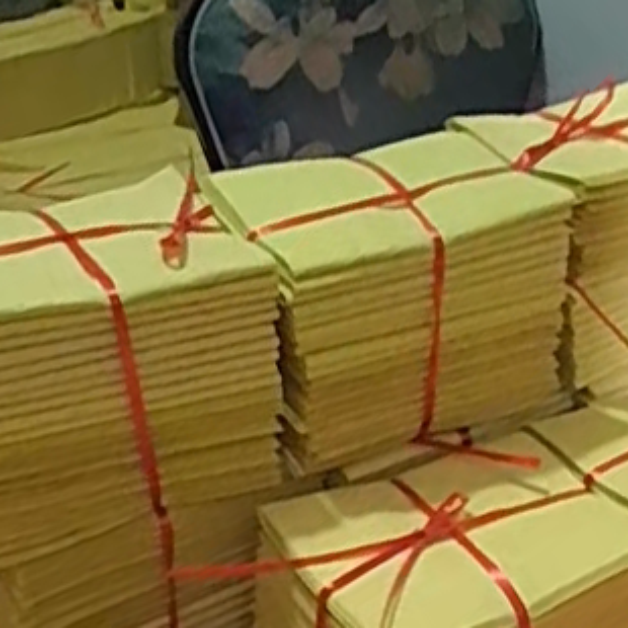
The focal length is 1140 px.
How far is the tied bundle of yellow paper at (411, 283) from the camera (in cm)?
60.9
